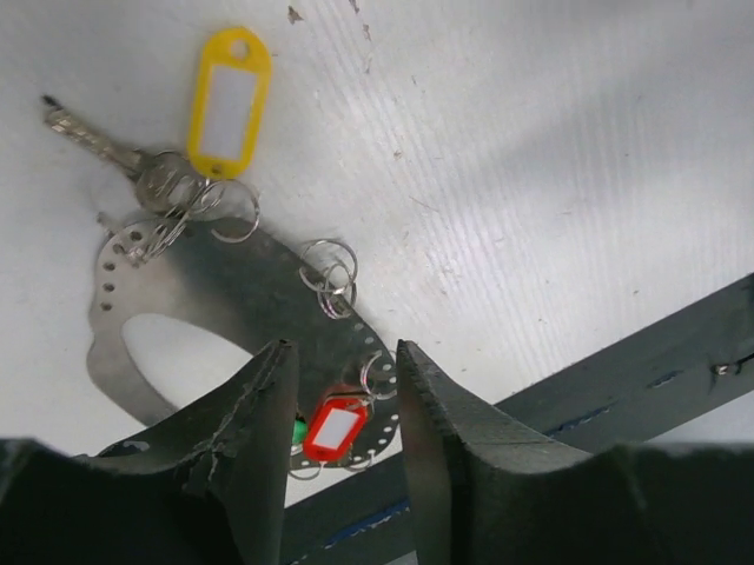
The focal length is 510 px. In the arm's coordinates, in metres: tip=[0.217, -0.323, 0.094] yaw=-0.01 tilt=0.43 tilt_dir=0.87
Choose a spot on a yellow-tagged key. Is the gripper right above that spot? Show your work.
Yellow-tagged key: pixel (235, 71)
Where the gripper would land: (300, 246)
Offset right in the picture ≈ -0.019 m
Offset up in the picture ≈ 0.067 m
Picture right, in the arm's axes = (cos(yaw), sin(yaw)) = (cos(-0.01), sin(-0.01)) = (1.000, -0.010)
Picture up, in the arm's axes = (-sin(yaw), cos(yaw)) = (0.010, 1.000)
Move = offset right × picture right + offset up × picture up = -0.019 × (1.000, -0.010) + 0.067 × (0.010, 1.000) = (-0.018, 0.067) m
Target = tip + move = (0.217, -0.323) + (-0.018, 0.067) = (0.199, -0.256) m
Distance to move = √((-0.018)² + 0.067²) = 0.069 m
Lined up (within 0.02 m)? 0.069 ≥ 0.02, so no
